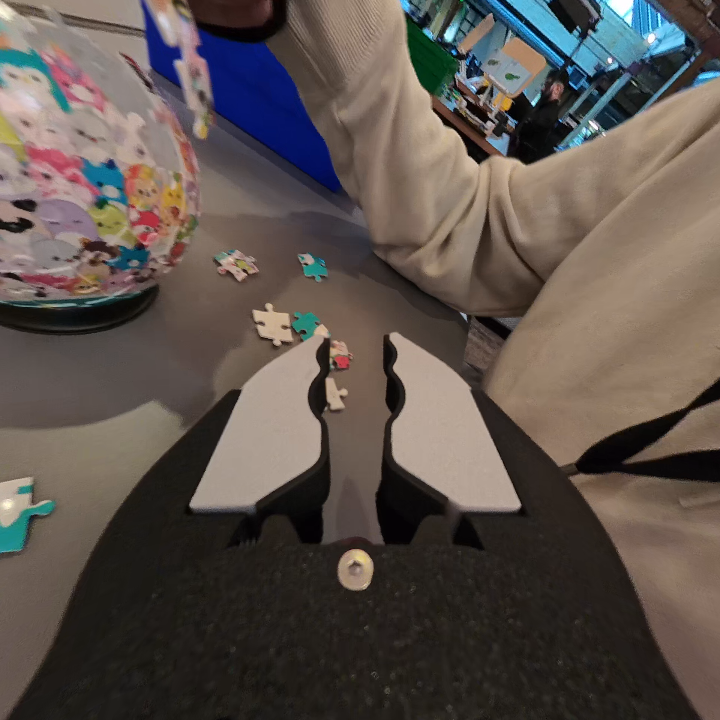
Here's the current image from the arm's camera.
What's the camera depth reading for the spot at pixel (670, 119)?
9.1 inches.
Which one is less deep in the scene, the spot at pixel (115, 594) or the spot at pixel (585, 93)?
The spot at pixel (115, 594).
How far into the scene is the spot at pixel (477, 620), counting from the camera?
1.7 inches.
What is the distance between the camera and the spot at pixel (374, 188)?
11.4 inches.
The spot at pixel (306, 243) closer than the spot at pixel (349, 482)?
No.
